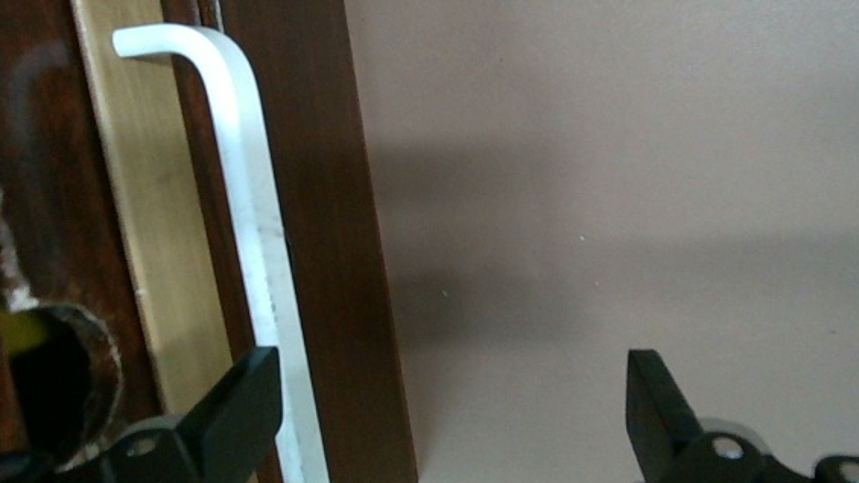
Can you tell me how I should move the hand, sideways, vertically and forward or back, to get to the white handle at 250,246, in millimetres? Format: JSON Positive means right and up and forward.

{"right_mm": -55, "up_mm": 39, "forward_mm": -3}

